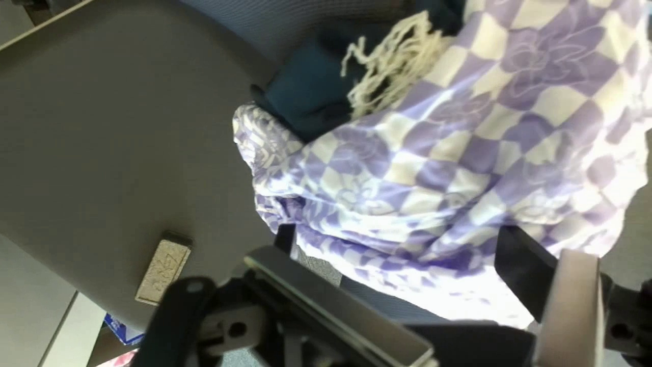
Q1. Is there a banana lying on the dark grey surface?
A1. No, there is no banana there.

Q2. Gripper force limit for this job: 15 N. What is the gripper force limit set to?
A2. 15 N

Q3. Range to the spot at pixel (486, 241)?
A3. 6.7 in

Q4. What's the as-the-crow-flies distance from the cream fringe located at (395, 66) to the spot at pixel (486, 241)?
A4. 3.5 in

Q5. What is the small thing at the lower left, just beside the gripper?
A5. A small tan rectangular block

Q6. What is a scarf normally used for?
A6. Keeping the neck warm

